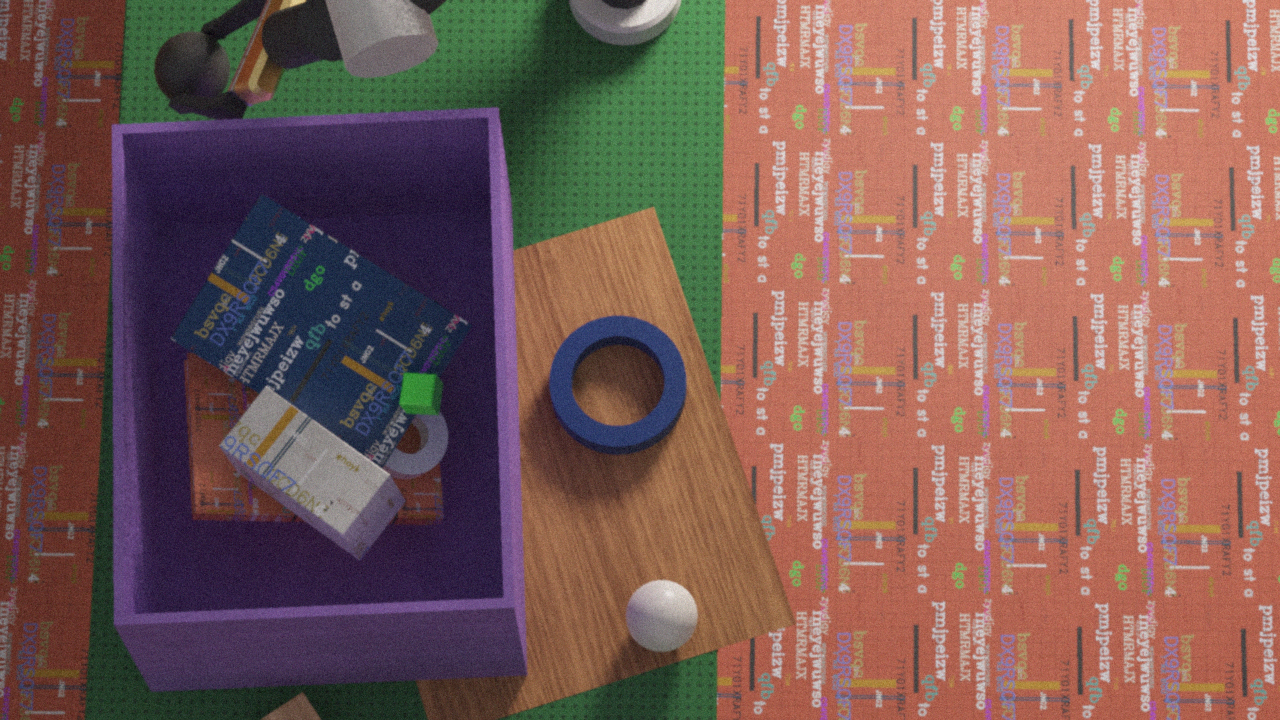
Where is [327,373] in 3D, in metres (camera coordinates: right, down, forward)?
(-0.243, 0.011, 3.364)

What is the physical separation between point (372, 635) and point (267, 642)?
0.267 ft

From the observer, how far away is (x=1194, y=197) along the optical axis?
427.5 cm

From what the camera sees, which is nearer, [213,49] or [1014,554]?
[213,49]

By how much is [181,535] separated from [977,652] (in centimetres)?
96.8

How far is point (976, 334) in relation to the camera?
4.24 meters

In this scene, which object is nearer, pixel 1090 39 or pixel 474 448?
pixel 474 448

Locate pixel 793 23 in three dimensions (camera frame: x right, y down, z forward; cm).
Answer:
(15.4, -33.8, 433.9)

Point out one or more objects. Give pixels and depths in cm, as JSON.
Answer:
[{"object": "block", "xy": [421, 393], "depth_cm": 334.2}, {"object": "book", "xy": [318, 328], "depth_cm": 336.0}]

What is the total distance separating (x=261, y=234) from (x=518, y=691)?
0.42m

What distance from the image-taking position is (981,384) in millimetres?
4221

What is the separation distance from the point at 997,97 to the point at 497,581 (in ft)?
3.50

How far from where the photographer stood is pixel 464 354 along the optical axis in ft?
11.55

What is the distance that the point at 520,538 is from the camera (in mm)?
3424

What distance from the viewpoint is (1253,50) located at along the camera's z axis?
432.1cm

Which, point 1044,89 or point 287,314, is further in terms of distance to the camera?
point 1044,89

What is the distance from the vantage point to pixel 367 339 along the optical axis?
336.6 cm

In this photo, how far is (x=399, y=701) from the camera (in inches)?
135.34
